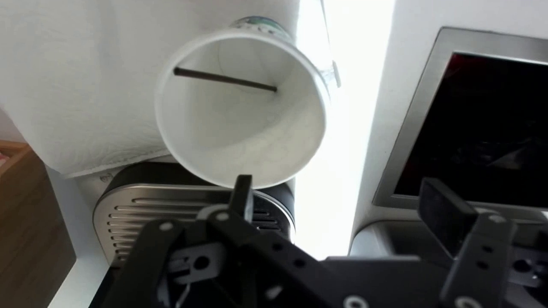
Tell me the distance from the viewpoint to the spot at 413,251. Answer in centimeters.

Approximately 32.3 centimeters.

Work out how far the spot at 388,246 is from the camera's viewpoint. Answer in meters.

That's 0.324 meters.

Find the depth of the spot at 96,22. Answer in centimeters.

Depth: 23.6 centimeters.

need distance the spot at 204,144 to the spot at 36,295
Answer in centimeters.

About 28.5 centimeters.

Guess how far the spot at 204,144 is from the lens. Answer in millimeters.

Somewhere near 188 millimeters.

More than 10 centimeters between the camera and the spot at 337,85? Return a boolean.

true

